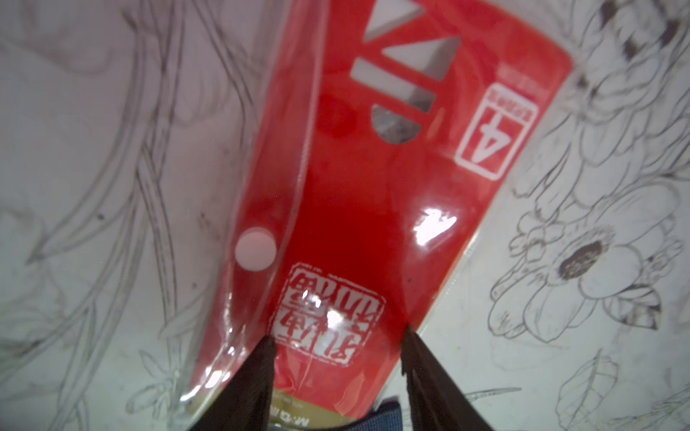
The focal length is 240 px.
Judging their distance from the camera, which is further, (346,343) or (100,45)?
(346,343)

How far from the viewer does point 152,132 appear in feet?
0.23

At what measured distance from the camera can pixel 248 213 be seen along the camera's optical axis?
0.08m

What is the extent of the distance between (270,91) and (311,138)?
0.056ft

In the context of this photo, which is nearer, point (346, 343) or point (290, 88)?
point (290, 88)

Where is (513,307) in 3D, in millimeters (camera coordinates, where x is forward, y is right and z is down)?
(114, 82, 43)

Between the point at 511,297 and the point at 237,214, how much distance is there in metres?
0.12

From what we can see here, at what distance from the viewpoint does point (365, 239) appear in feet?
0.28

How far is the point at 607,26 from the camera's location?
8.3 centimetres

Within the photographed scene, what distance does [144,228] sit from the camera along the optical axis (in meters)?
0.08

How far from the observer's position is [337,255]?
0.09m

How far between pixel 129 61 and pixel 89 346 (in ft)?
0.30

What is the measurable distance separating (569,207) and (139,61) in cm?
16.1

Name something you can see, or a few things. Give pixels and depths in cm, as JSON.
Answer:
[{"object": "flat red packet", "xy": [373, 187], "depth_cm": 8.2}]

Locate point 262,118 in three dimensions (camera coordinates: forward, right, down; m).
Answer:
(0.074, -0.023, -0.026)

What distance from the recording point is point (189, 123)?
0.235 ft

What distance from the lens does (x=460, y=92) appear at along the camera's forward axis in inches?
3.04

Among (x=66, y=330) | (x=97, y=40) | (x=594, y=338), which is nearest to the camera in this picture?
(x=97, y=40)
